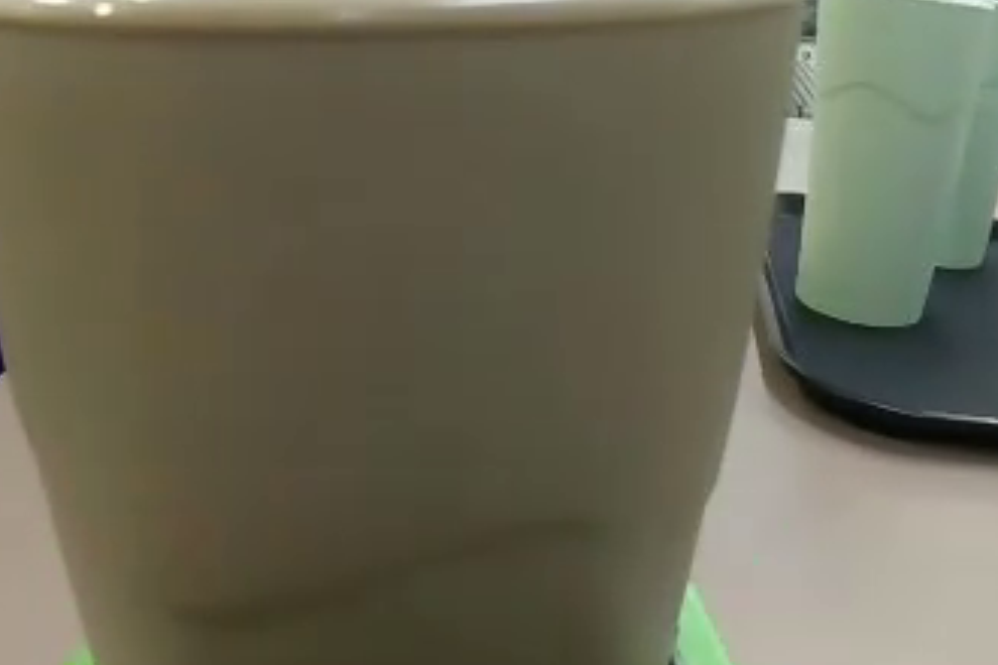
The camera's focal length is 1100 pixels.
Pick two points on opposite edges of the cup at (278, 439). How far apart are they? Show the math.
True span ≈ 5.7 cm
Edges: (28, 439), (727, 439)
Span in pixels = 727 − 28 = 699 px
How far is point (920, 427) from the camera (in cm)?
36.4
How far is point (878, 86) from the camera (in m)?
0.448
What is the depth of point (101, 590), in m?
0.086
